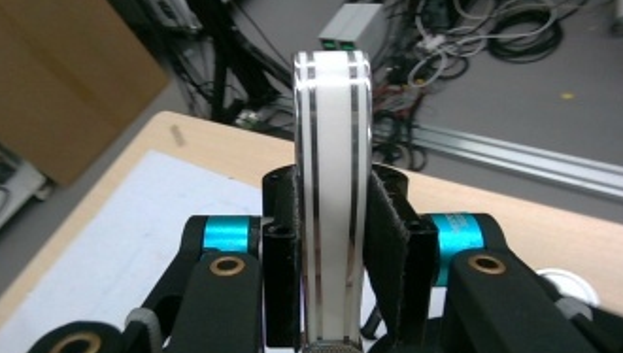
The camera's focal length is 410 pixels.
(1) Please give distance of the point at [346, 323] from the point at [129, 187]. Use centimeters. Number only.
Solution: 56.4
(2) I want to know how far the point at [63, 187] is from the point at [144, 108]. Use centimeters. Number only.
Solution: 52.5
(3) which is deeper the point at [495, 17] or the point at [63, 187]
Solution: point at [63, 187]
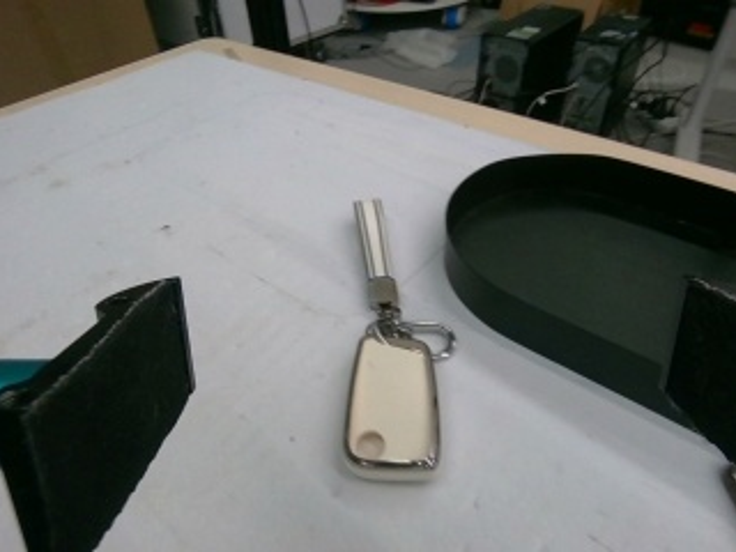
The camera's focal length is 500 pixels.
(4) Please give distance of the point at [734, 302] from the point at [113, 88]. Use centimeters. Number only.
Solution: 61.1
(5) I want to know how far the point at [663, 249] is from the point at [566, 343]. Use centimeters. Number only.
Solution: 11.9
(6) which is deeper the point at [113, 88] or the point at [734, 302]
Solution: point at [113, 88]
